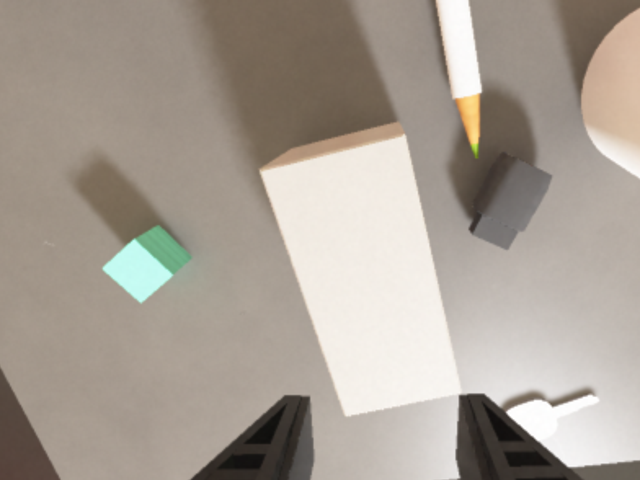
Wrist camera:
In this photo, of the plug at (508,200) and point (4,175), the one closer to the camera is the plug at (508,200).
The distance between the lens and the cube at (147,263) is 0.183 meters.
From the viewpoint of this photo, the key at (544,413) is 0.199 meters away.
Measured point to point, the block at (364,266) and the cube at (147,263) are 0.093 meters apart.
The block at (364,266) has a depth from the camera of 0.137 meters.
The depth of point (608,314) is 0.181 meters.
